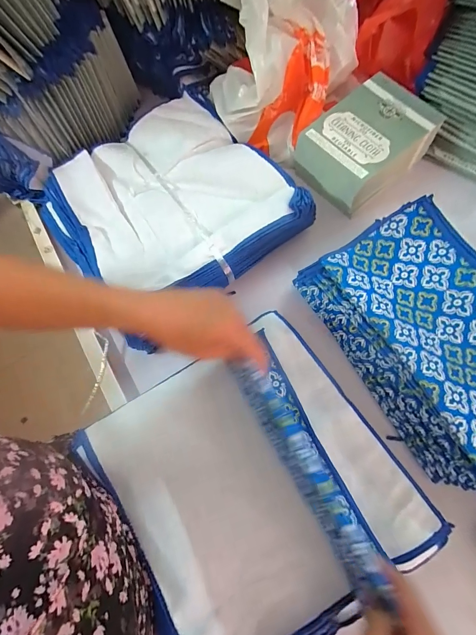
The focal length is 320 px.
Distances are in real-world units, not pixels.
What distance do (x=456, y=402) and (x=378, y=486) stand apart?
0.397 feet

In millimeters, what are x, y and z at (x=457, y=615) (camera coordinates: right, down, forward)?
(225, 305, 324)

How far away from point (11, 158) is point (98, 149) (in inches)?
4.65

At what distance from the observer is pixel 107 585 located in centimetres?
21.3

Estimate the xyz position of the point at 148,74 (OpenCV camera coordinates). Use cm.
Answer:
(-15.9, -43.2, 56.3)

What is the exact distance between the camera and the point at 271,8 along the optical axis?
400mm

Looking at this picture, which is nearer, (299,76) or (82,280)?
(82,280)

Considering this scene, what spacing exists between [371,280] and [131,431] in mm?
342

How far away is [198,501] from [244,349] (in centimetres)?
20.2

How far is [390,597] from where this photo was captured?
9.01 inches

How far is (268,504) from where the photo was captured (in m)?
0.358

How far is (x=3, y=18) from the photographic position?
0.369 m

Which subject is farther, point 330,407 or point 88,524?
point 330,407

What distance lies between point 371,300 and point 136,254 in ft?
1.025

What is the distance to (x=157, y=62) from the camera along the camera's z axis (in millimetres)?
519

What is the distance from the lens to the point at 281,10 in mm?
404

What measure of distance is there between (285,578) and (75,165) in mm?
606

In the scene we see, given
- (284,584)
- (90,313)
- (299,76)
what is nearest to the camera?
(90,313)

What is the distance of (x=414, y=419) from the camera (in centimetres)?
34.7

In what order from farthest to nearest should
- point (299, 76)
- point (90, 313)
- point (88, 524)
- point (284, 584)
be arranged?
point (299, 76)
point (284, 584)
point (90, 313)
point (88, 524)

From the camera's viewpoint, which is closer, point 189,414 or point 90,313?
point 90,313

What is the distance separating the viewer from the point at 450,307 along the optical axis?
0.352 metres

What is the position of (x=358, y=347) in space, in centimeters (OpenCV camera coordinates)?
(14.1, 3.5, 37.1)
